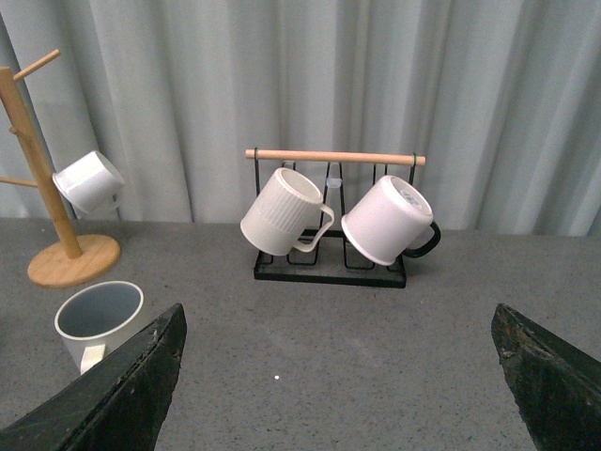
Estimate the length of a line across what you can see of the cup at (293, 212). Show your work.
Physical size ≈ 11.4 cm
Opposite edges: (267, 252), (313, 183)
Size in the image = sqrt((313 - 267)^2 + (252 - 183)^2) = 83 px
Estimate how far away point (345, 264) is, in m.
0.581
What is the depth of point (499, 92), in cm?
56.4
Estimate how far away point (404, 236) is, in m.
0.472
